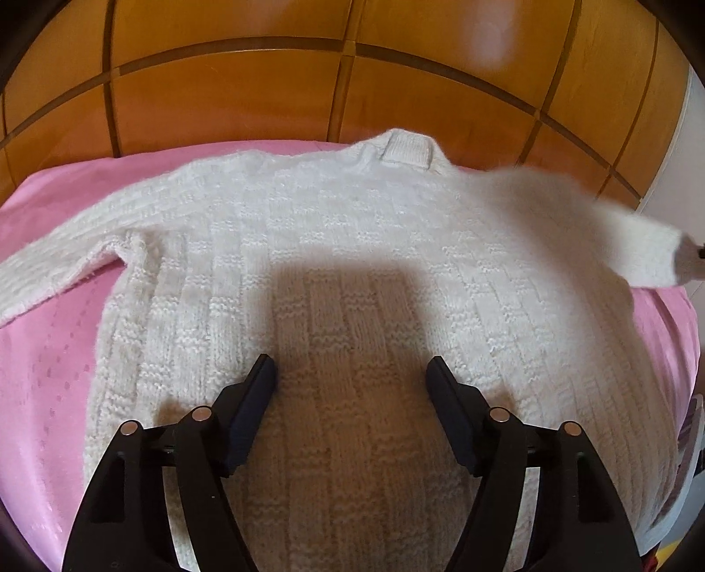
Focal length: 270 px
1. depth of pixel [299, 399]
Seen from the camera, pixel [299, 399] lies at a depth of 10.2 cm.
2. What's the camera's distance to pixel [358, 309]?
The depth at pixel [358, 309] is 13.3 cm.
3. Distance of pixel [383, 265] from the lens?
In camera coordinates, pixel [383, 265] has a depth of 15.3 cm.
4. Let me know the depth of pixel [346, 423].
The estimated depth of pixel [346, 423] from the camera is 9.7 cm.
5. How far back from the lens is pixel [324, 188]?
Pixel [324, 188] is at a depth of 20.2 cm.
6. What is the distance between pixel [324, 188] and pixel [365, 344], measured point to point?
The Euclidean distance from pixel [324, 188] to pixel [365, 344] measures 13.6 cm.
